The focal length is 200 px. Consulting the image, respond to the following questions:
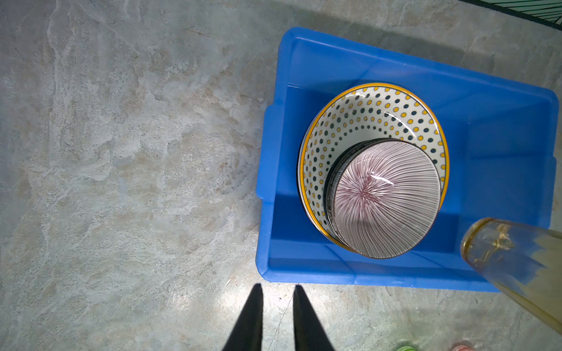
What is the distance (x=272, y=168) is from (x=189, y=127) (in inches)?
6.05

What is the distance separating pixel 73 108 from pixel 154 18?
154 mm

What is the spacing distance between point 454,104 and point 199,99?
36.7 centimetres

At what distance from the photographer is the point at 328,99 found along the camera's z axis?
30.1 centimetres

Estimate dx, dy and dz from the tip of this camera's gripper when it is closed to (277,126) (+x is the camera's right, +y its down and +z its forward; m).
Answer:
(0.001, -0.101, 0.103)

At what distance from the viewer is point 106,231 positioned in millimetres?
264

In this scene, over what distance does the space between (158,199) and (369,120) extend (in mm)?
309

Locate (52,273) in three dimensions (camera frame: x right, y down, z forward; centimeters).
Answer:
(-29.2, 11.2, 25.5)

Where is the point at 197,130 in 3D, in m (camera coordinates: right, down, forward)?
(-0.113, -0.066, 0.279)

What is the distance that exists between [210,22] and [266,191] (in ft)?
0.816

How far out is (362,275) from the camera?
8.39 inches

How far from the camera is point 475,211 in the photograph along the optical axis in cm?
31.7

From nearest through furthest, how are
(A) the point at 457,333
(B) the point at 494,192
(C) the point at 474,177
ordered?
(B) the point at 494,192
(C) the point at 474,177
(A) the point at 457,333

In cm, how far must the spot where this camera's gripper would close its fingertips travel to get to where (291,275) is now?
11.5

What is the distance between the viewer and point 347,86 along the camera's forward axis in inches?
10.74

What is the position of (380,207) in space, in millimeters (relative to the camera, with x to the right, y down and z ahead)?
(124, 31, 238)

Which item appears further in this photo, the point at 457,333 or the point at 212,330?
the point at 457,333

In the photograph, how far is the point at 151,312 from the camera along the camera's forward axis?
10.78 inches

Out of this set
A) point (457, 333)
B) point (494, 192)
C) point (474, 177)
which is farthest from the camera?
point (457, 333)

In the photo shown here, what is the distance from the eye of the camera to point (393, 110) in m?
0.269

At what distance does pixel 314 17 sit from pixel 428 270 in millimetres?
367

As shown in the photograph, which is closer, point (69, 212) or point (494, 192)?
point (69, 212)

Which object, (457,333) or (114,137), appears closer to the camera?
(114,137)

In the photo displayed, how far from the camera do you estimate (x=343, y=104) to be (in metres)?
0.251

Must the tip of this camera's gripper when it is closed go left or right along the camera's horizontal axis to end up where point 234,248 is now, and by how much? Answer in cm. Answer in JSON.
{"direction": "left", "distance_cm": 6.1}

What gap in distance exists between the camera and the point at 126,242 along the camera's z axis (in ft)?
0.878

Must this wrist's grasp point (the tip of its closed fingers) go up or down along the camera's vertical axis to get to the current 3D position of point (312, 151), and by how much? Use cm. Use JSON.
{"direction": "up", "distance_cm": 8.6}
